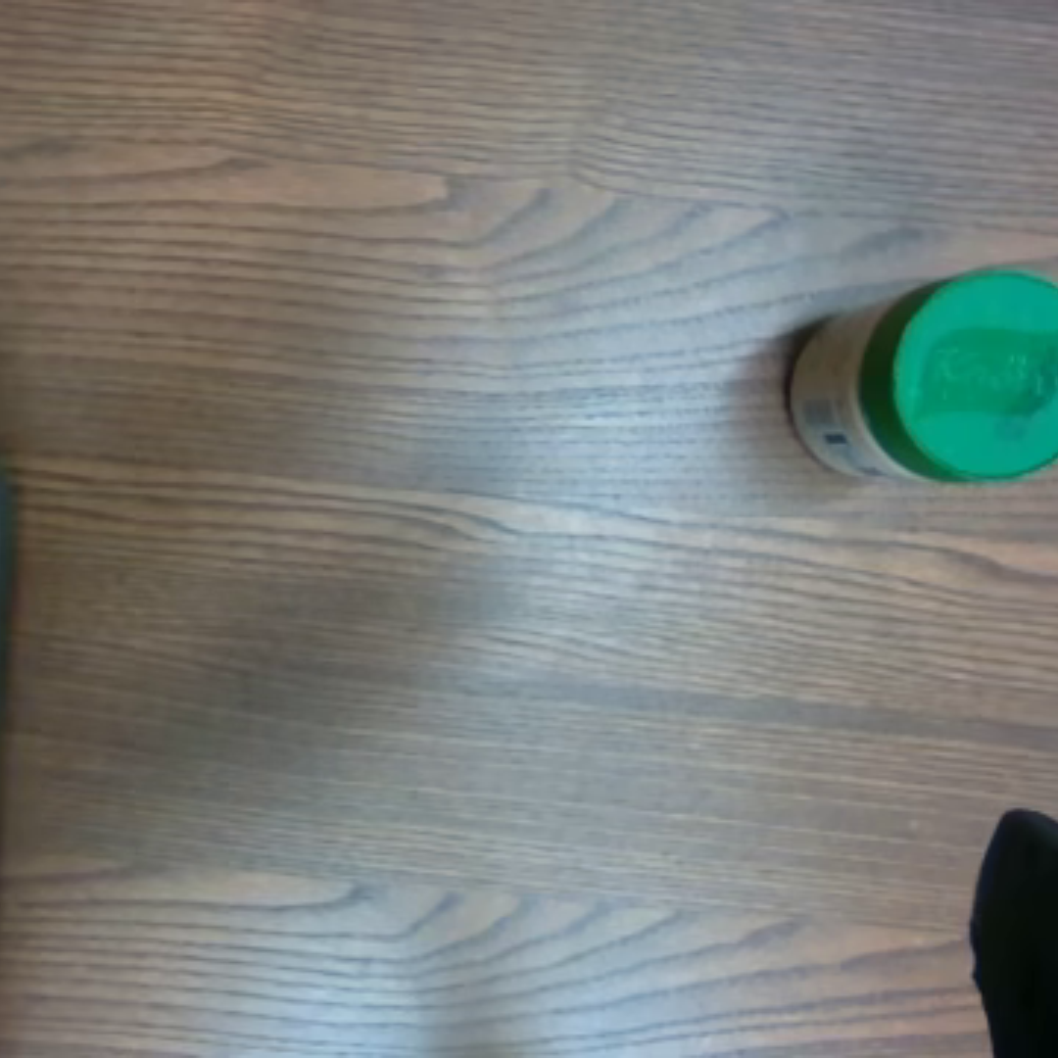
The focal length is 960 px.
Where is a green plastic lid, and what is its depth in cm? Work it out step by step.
Location: (983, 362)
Edges: (981, 274), (981, 480)
Size in pixels = 480 - 274 = 206 px
True size ≈ 6.3 cm
Distance = focal length * true size / size in pixels = 960 * 6.3 / 206 = 29.4 cm
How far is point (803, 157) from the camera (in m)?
0.370
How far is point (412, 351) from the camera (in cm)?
37.6
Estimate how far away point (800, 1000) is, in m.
0.397
